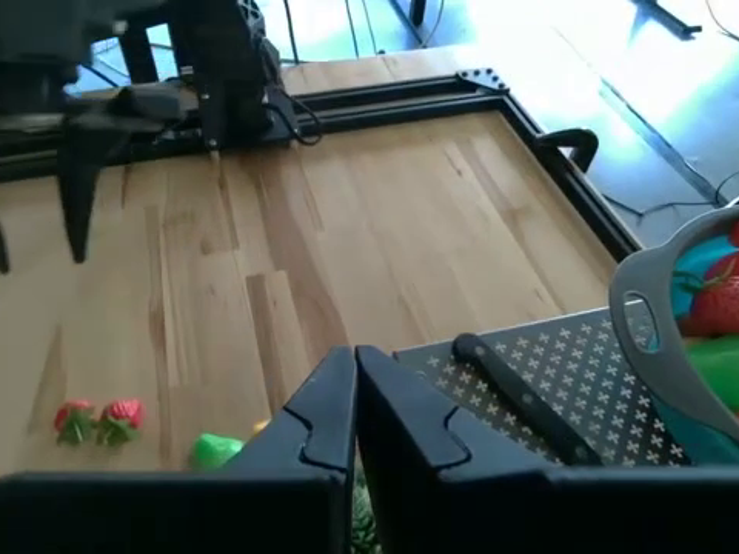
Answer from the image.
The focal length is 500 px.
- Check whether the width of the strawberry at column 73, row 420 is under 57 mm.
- Yes
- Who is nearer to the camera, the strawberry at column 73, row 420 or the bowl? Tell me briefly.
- The bowl is closer to the camera.
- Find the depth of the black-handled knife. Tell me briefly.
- That's 318 mm.
